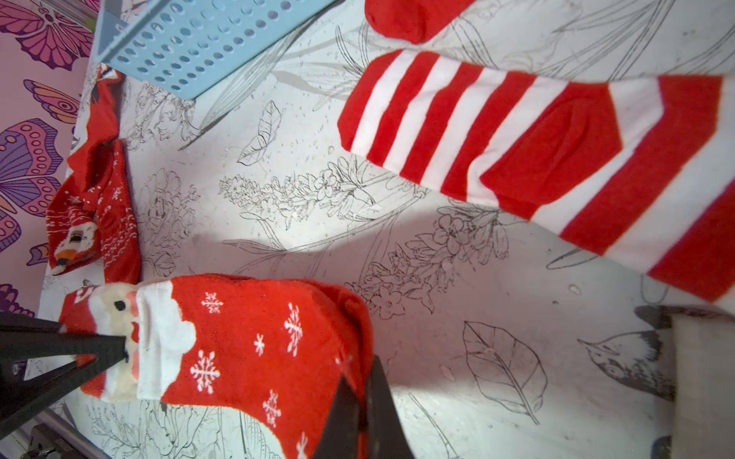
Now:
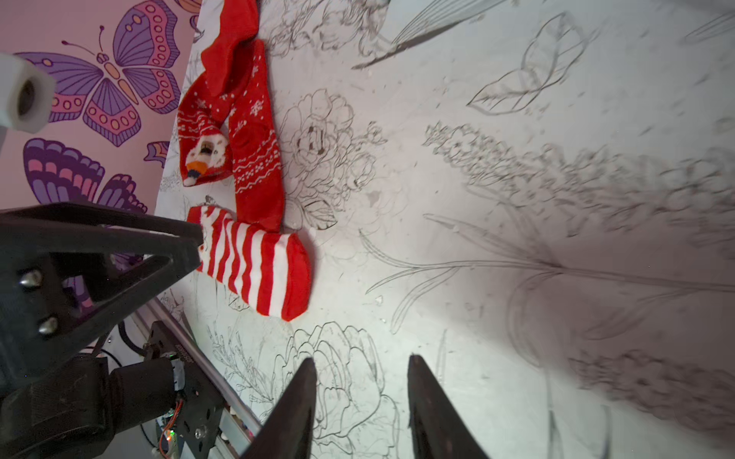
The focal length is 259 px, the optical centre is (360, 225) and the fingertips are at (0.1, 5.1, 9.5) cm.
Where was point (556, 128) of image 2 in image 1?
[275, 167]
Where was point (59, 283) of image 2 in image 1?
out of view
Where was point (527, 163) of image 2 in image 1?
[265, 191]
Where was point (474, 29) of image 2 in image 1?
[236, 114]
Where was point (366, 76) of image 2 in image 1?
[186, 154]
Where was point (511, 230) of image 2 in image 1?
[263, 236]
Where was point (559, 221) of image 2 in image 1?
[282, 222]
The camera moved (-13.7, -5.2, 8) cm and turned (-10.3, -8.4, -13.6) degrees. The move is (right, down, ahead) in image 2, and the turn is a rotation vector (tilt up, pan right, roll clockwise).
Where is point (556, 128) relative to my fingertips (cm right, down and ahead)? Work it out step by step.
Same point in image 1: (275, 167)
Lens distortion: small
Without the rotation = (275, 167) rotated by (10.3, 8.4, 13.6) degrees = (333, 104)
Shift in x = 333 - 556 = -223 px
Pixels from centre = 333 - 360 = -27 px
Depth = (focal length * move right - pixels from centre * move ahead) / shift = (259 * (-13.7) - (-27) * 8) / (-223) = (-3548.3 - (-216)) / (-223) = -3332.3 / (-223) = 14.9 cm
Right of the camera ≈ 11.3 cm
Down from the camera ≈ -5.2 cm
From the fingertips = (right, down, depth) - fingertips = (11.3, -5.2, 14.9) - (0.1, 5.1, 9.5) = (11.2, -10.3, 5.4) cm
Between the fingers? no
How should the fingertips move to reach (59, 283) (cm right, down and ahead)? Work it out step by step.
Same point in image 1: out of view, so can't triangulate
Estimated depth ≈ 12.3 cm
Right of the camera ≈ -14.4 cm
Down from the camera ≈ 2.6 cm
From the fingertips = (right, down, depth) - fingertips = (-14.4, 2.6, 12.3) - (0.1, 5.1, 9.5) = (-14.5, -2.5, 2.8) cm
Between the fingers? no
